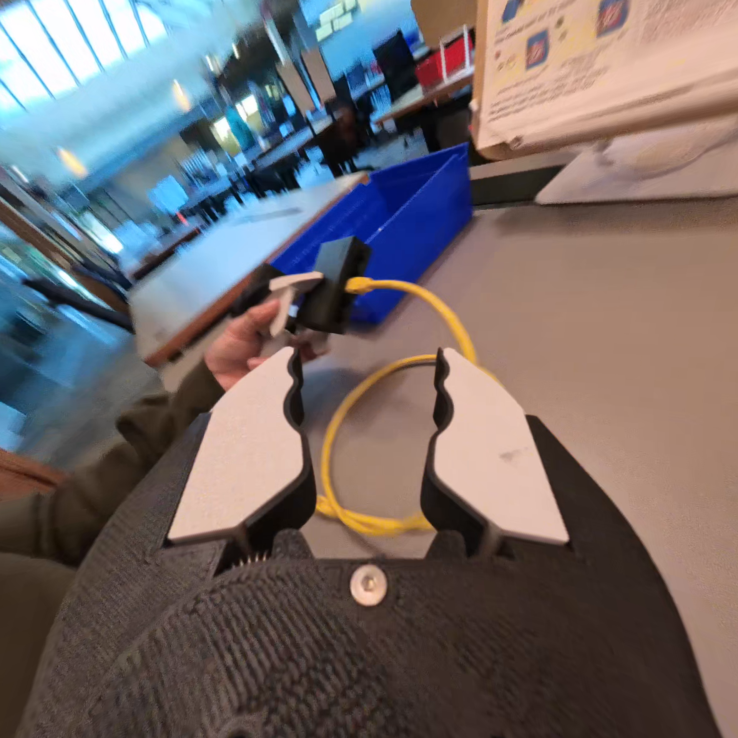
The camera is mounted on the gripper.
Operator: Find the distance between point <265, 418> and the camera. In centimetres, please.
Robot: Approximately 8.8 centimetres
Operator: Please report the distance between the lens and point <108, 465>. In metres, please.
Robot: Approximately 0.324 metres
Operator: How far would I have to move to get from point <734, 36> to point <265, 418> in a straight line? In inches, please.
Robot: Approximately 16.6 inches
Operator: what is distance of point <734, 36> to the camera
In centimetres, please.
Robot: Approximately 23.0 centimetres
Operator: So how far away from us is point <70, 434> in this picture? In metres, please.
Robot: Approximately 2.885 metres
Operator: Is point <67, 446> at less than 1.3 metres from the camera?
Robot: No
